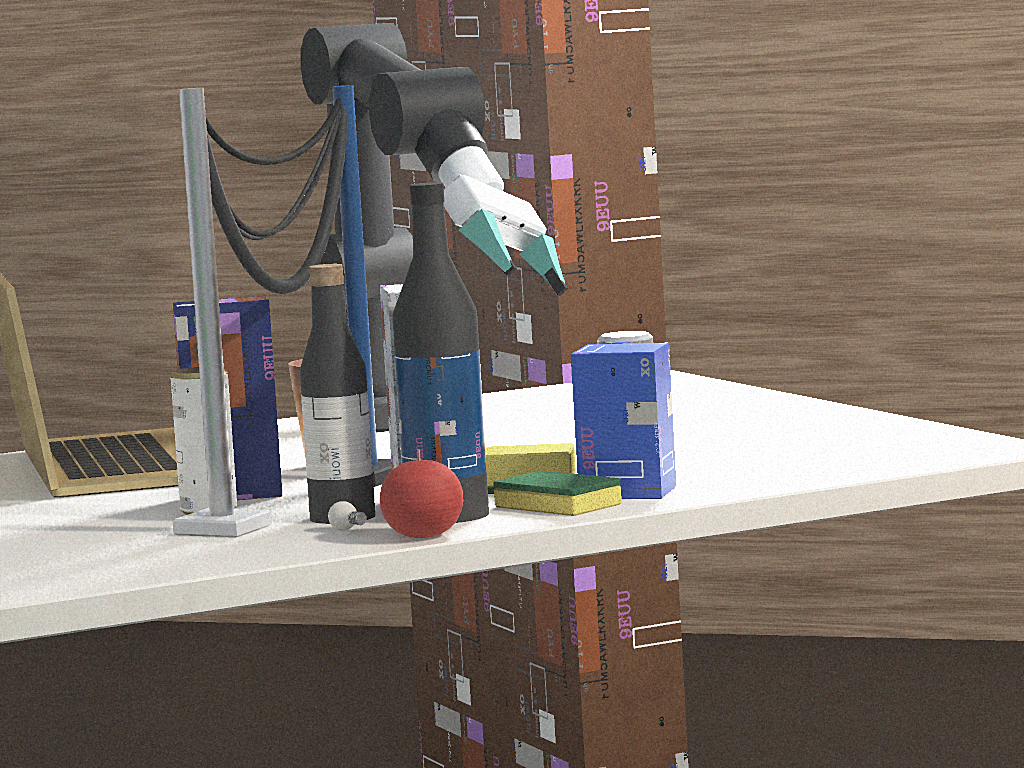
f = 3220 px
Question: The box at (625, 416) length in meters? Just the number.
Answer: 0.14

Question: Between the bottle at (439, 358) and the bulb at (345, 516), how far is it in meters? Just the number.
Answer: 0.16

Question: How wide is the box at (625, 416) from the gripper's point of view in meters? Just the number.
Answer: 0.09

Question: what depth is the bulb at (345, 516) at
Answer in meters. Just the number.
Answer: 2.85

